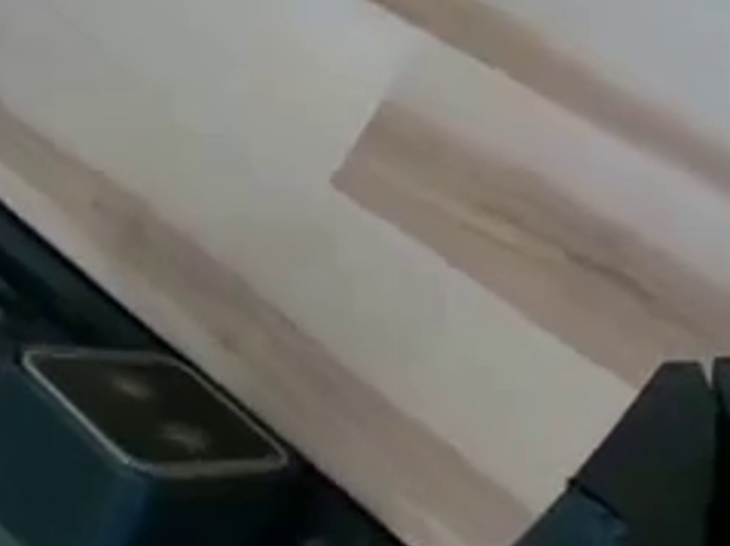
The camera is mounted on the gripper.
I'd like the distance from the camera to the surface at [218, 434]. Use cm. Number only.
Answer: 21.8
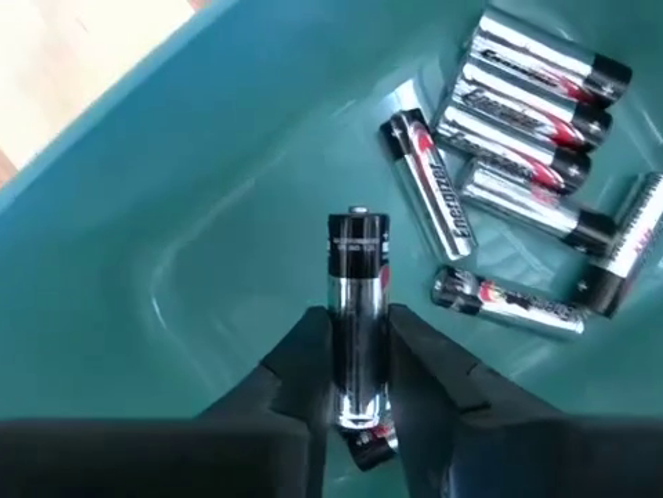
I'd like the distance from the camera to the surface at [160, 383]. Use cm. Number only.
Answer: 14.8
